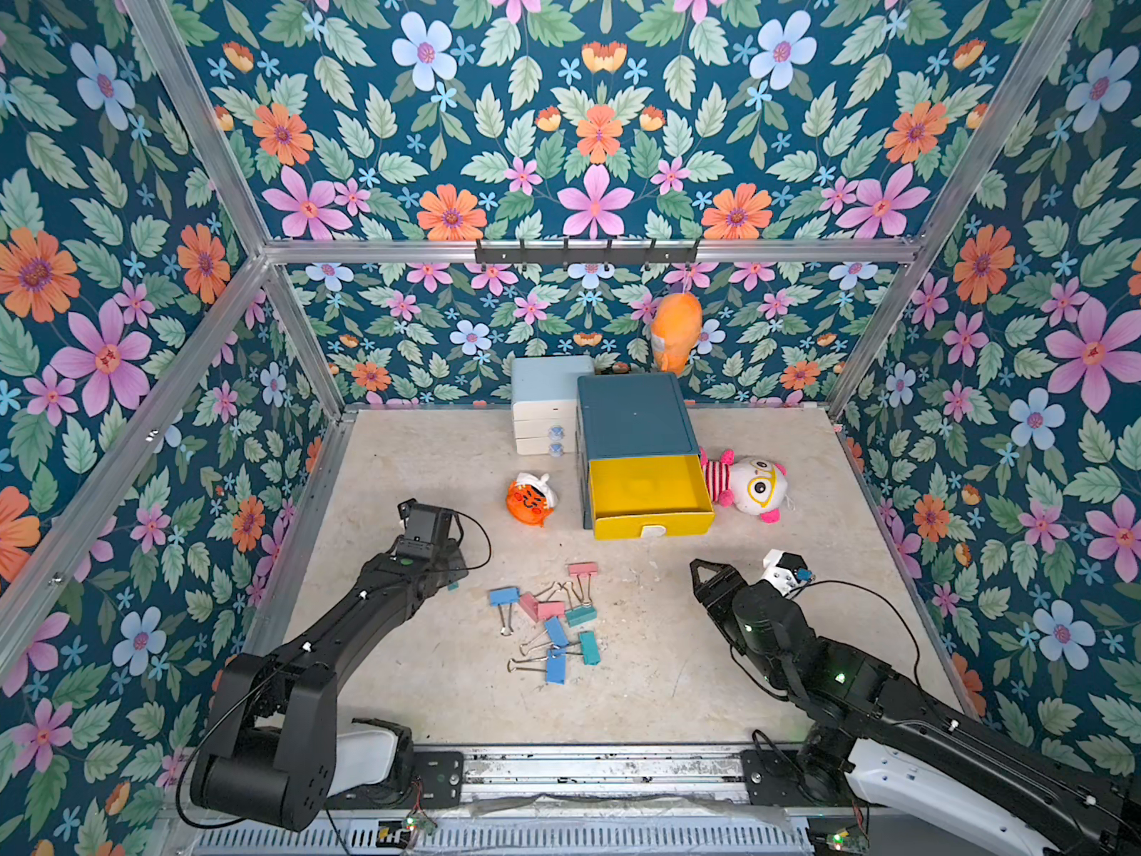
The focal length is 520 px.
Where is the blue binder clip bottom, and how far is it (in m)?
(556, 660), 0.845 m
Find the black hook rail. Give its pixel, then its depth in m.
(652, 253), 0.941 m
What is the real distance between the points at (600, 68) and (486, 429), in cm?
69.9
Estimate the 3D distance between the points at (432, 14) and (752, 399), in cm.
96.6
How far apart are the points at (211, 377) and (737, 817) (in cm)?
103.4
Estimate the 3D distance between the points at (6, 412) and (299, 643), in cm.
39.8
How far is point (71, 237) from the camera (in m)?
0.609
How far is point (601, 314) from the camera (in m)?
1.085
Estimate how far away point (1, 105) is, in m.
0.535
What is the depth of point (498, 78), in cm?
75.3
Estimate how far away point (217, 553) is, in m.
0.869
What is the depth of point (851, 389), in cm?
119.5
